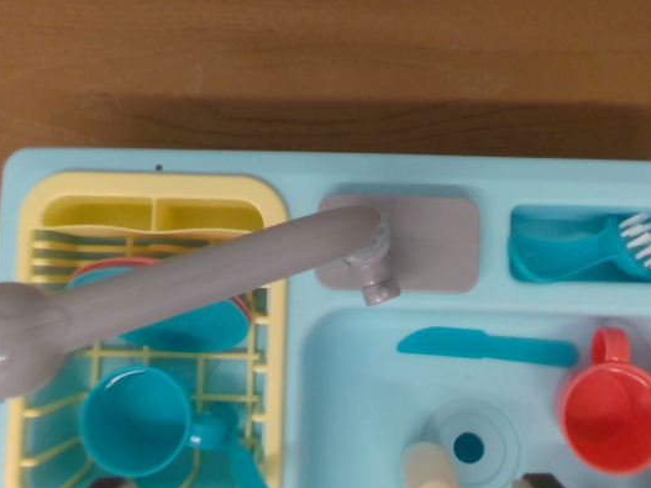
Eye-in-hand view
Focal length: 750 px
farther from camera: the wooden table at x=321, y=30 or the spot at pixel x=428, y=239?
The wooden table at x=321, y=30.

